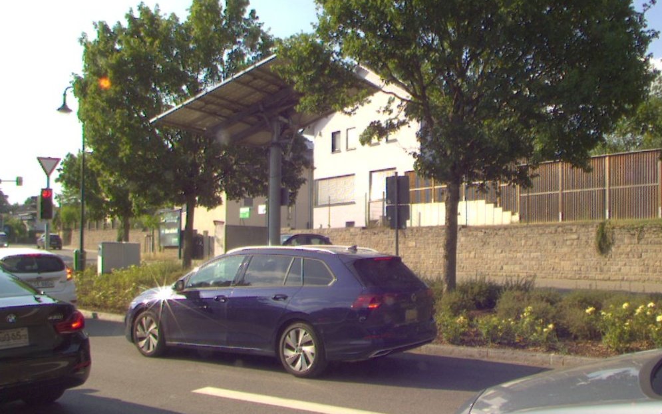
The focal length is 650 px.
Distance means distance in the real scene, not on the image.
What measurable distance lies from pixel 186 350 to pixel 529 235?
18.8 meters

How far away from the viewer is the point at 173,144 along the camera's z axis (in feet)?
63.2

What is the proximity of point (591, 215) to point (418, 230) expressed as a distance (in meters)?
7.80

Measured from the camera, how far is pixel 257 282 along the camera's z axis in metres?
8.38

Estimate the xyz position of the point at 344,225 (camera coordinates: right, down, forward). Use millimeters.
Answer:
(940, 1184, 41951)

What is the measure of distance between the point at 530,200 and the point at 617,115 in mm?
18766

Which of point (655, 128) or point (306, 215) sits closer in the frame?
point (655, 128)

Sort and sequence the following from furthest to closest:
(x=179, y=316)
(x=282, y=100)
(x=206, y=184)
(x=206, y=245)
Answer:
(x=206, y=245), (x=206, y=184), (x=282, y=100), (x=179, y=316)

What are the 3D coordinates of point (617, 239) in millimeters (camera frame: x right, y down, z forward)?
(10116, 1100, 22484)

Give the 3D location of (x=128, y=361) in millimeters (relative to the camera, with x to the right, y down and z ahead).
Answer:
(-2639, 1952, 8638)

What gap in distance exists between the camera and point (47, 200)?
25158 mm

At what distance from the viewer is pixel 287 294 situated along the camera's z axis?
24.8 ft

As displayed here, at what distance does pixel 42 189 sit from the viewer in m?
25.1

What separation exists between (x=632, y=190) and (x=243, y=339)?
20891mm

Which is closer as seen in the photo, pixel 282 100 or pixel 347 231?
pixel 282 100

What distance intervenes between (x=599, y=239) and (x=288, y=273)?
18171mm

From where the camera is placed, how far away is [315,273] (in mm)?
7418

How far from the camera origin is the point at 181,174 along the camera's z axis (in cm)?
1813

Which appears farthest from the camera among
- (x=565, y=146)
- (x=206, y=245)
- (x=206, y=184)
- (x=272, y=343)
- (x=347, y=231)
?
(x=206, y=245)

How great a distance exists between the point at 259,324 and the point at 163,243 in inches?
1813

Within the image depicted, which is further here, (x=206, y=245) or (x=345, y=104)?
(x=206, y=245)

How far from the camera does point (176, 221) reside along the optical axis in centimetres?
5015

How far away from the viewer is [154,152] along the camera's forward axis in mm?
16735
